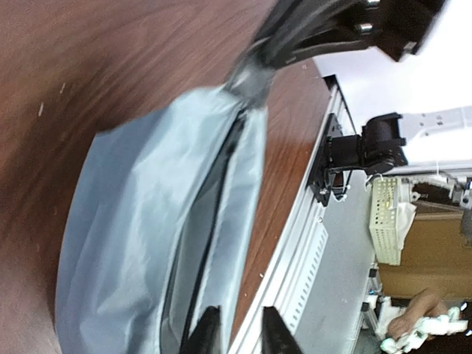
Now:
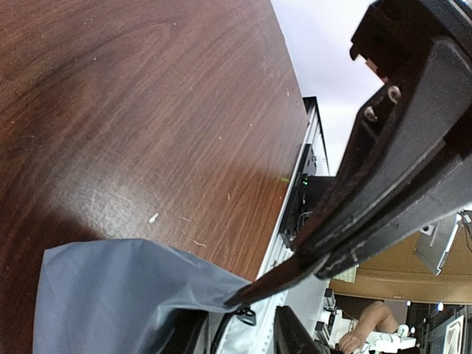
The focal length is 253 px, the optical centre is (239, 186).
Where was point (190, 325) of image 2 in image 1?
on the gripper
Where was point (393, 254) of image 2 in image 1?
[443, 250]
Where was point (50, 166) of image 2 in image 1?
[114, 77]
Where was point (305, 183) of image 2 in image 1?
[329, 142]
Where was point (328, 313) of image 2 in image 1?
[374, 297]
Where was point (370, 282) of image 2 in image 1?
[421, 282]
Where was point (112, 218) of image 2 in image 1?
hidden
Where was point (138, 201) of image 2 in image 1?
hidden
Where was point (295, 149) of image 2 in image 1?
[318, 116]
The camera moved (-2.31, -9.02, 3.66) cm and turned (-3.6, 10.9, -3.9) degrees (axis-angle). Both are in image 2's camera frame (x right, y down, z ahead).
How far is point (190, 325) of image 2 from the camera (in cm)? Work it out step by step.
Same point in image 1: it moves with the camera, so can't triangulate
Depth by eye ≈ 7.5 cm
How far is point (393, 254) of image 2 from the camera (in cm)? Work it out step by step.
Same point in image 1: (443, 250)
Lens distortion: too large to triangulate
Depth by eye ≈ 235.0 cm
